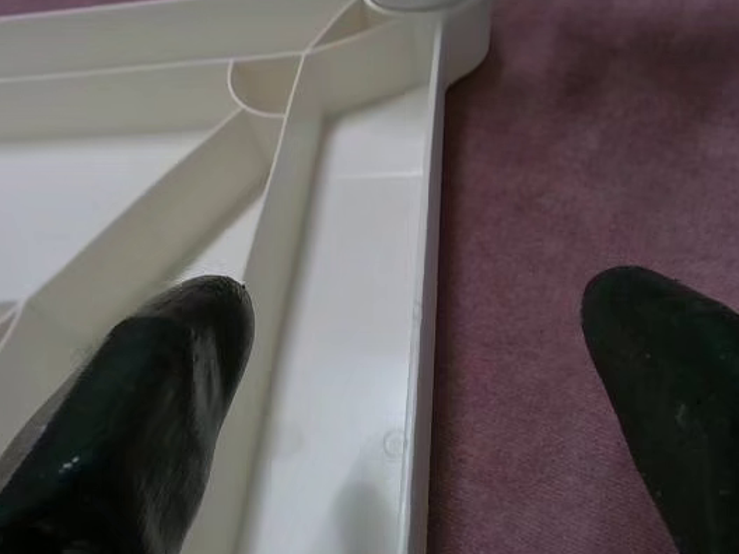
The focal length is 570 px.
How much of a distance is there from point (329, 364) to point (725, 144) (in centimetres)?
16.5

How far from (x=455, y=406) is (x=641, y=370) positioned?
0.305ft

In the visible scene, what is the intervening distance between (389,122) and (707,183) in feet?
0.40

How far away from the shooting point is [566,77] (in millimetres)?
245

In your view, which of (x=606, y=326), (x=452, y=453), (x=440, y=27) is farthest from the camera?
(x=440, y=27)

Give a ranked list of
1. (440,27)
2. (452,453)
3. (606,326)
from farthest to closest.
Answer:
1. (440,27)
2. (452,453)
3. (606,326)

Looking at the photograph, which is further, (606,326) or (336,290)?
(336,290)

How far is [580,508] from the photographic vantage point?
0.478ft

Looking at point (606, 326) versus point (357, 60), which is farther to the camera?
point (357, 60)

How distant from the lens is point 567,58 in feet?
0.83

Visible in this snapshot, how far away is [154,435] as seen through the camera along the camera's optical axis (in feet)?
0.21

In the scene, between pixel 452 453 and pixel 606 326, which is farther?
pixel 452 453

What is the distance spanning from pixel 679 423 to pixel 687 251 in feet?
0.44

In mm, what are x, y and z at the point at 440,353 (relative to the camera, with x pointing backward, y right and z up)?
(-181, 23, -24)

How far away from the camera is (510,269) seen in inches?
7.61

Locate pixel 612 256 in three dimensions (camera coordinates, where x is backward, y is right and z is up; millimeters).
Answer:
(-188, 81, 7)

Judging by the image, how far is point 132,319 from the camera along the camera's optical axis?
0.244 ft

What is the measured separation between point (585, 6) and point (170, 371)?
0.924 feet

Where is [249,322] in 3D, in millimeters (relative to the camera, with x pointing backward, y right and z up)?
(-104, -22, -8)

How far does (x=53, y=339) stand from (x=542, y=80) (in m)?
0.22

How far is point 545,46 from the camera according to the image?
0.26 metres

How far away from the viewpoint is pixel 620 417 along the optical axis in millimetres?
87

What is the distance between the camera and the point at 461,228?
0.21 meters
